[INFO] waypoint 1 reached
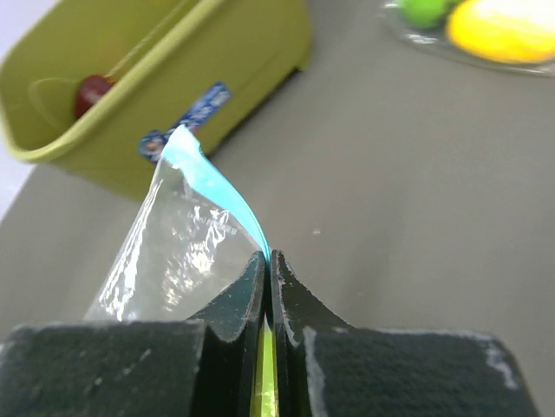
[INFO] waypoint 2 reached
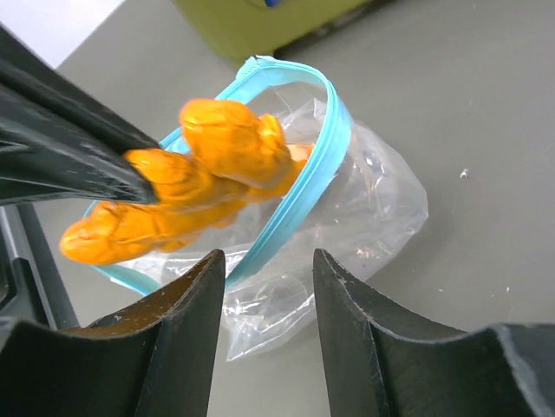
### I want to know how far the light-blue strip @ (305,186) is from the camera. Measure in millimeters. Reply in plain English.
Seen from the camera, the light-blue strip @ (305,186) lies at a depth of 124 mm.

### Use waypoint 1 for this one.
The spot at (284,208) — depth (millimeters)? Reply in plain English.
The spot at (284,208) lies at roughly 386 mm from the camera.

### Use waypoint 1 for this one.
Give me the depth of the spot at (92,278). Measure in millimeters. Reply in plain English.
The distance from the camera to the spot at (92,278) is 462 mm.

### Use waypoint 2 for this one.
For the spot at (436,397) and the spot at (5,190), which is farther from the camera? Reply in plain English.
For the spot at (436,397) versus the spot at (5,190), the deeper object is the spot at (5,190).

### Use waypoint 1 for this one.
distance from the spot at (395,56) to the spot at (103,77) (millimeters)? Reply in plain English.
In the real scene, the spot at (395,56) and the spot at (103,77) are separated by 407 mm, point to point.

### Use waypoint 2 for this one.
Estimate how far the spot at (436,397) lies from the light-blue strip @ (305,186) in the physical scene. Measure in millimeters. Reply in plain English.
The Euclidean distance from the light-blue strip @ (305,186) to the spot at (436,397) measures 87 mm.

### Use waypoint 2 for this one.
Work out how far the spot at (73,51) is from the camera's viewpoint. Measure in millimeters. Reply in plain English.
The distance between the lens and the spot at (73,51) is 604 mm.

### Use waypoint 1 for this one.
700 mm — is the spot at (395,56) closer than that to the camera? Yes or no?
Yes

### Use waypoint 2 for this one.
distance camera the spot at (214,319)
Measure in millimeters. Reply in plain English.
Relative to the camera, the spot at (214,319) sits at a depth of 117 mm.

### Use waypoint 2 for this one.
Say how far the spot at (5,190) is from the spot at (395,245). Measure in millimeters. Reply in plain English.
The direct distance between the spot at (5,190) and the spot at (395,245) works out to 203 mm.

